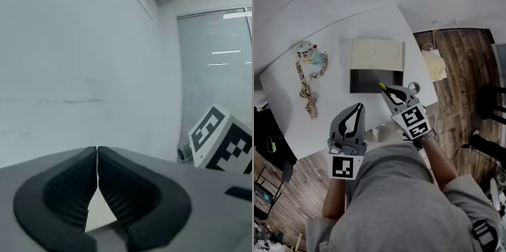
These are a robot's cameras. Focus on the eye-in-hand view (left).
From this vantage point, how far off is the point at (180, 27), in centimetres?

177.7 cm

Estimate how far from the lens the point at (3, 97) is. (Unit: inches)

13.6 in

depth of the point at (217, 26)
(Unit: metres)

1.575 m

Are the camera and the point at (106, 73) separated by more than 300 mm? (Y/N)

Y

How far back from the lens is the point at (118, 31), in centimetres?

86.3 cm

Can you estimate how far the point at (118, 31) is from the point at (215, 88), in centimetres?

156.0 cm

